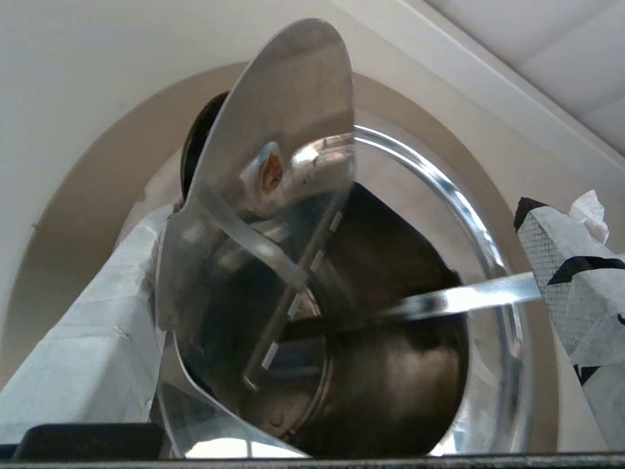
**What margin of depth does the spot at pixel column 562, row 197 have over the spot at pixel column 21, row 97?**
~7.0 inches.

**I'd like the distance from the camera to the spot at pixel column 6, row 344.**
~5.7 inches.

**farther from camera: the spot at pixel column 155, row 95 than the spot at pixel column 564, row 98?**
No.

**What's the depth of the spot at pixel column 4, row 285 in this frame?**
~5.8 inches.

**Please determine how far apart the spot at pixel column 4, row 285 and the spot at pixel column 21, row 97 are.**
~2.9 inches.

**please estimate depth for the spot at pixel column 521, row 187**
~12.4 inches.

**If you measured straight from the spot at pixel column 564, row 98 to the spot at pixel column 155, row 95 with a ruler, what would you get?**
~12.0 inches.

